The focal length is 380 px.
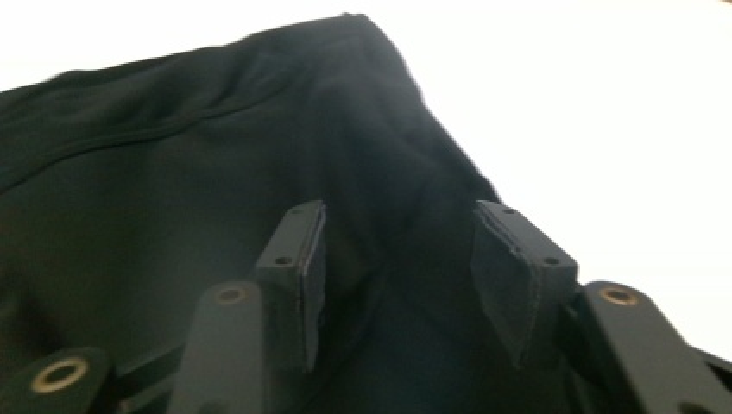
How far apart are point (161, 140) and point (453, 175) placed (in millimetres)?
129

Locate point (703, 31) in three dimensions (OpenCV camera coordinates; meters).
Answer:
(0.219, -0.113, 0.242)

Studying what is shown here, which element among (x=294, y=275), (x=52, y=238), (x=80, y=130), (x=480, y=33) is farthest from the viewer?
(x=480, y=33)

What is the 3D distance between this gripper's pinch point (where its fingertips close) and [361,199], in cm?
3.3

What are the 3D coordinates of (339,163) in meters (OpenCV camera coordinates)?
(-0.011, -0.018, 0.157)

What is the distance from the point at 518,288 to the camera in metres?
0.07

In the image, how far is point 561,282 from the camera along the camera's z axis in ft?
0.22

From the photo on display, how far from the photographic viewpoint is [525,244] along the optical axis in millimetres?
76

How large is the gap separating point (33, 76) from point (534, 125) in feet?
0.86

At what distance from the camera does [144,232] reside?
0.440 feet

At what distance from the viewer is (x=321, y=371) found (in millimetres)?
100

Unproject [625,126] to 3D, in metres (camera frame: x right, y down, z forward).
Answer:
(0.134, -0.041, 0.192)

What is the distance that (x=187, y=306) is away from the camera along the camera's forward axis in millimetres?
116

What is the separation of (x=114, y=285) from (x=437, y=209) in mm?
110

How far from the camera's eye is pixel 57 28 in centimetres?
21.6

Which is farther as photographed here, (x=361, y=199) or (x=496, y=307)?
(x=361, y=199)

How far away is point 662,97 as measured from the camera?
205 millimetres

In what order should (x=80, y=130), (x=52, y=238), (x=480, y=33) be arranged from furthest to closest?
(x=480, y=33) → (x=80, y=130) → (x=52, y=238)

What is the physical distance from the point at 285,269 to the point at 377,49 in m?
0.17

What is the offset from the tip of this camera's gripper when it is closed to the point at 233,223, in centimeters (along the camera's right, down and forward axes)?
(-5.8, 0.0, 2.7)

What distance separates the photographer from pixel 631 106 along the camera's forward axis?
20.0 centimetres

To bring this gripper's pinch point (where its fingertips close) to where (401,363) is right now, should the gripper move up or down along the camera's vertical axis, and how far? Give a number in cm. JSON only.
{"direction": "down", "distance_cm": 3.5}

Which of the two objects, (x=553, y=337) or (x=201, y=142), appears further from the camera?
(x=201, y=142)

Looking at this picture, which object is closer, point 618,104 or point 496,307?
point 496,307

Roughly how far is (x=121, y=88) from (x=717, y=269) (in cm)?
27.9

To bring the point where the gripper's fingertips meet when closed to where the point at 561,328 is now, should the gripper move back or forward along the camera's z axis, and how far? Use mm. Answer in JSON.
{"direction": "back", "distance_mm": 45}
